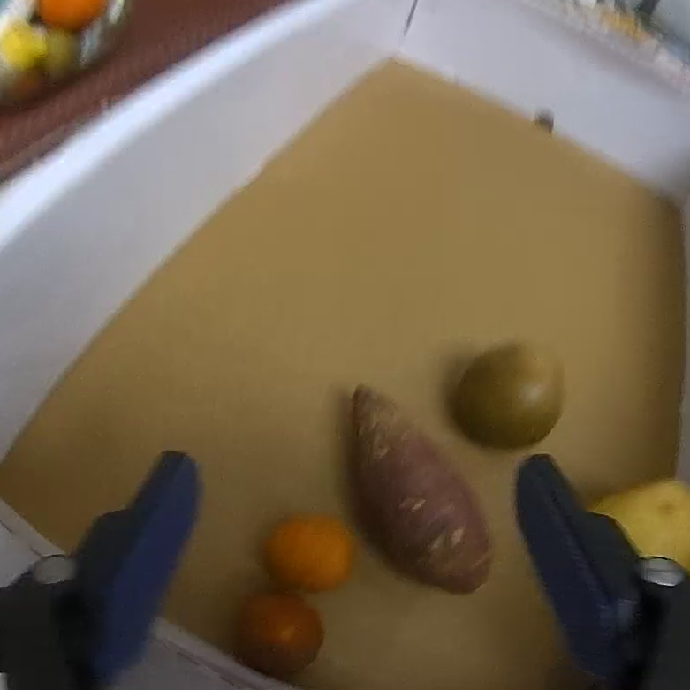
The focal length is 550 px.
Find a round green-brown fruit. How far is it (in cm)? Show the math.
Position in the image: (509, 394)
Endpoints: (504, 342), (504, 451)
Size in pixels = 451 - 342 = 109 px
True size: about 4.8 cm
Distance from the camera = focal length * true size / size in pixels = 550 * 4.8 / 109 = 24.2 cm
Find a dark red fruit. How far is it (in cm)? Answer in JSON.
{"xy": [279, 633], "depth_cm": 15.9}
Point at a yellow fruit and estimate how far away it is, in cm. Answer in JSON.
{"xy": [671, 516], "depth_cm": 17.4}
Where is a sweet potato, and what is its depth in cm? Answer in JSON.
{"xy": [419, 494], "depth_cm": 18.8}
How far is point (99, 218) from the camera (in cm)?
19.1
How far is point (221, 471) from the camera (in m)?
0.213
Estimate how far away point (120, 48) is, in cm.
50.8
